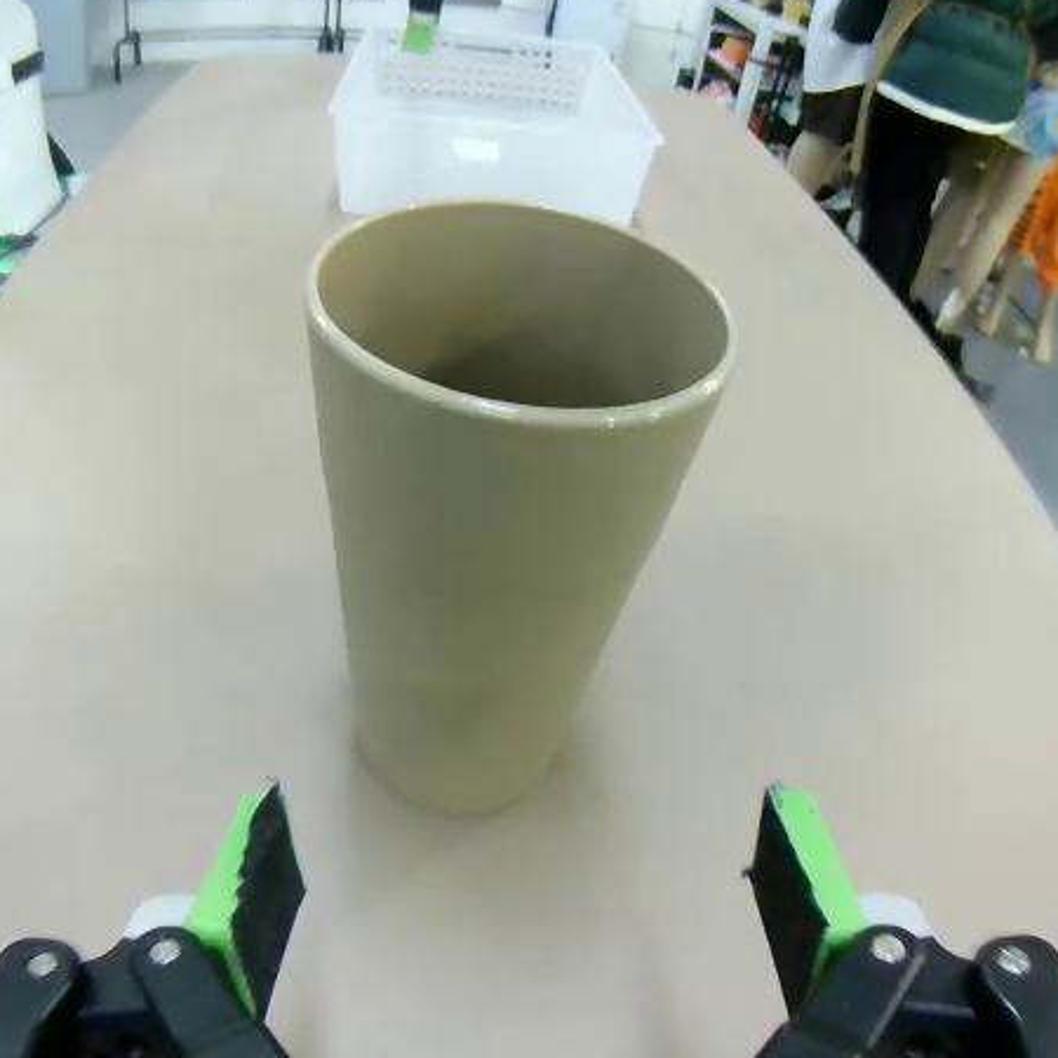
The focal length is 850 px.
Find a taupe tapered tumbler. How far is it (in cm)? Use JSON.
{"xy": [513, 509], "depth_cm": 14.9}
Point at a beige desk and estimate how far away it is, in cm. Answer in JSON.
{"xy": [76, 509], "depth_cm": 31.4}
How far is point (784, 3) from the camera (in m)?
2.515
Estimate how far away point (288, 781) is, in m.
0.251
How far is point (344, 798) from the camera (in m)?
0.250
